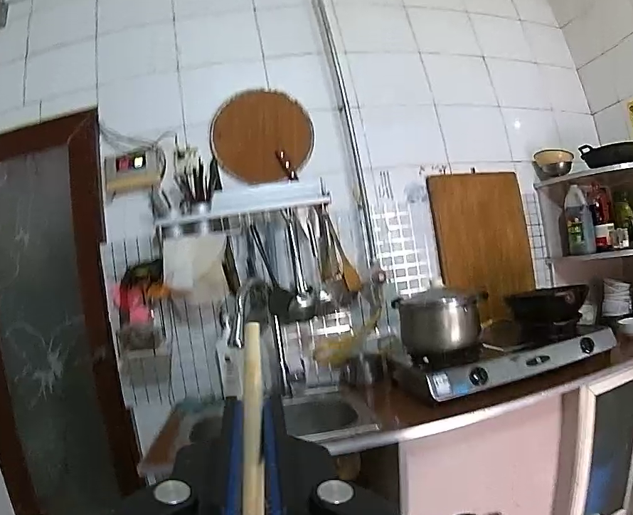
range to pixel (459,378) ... 108cm
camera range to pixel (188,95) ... 153cm
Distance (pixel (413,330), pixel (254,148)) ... 84cm
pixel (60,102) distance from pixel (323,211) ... 113cm
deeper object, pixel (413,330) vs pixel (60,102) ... pixel (60,102)
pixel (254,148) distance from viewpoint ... 154cm
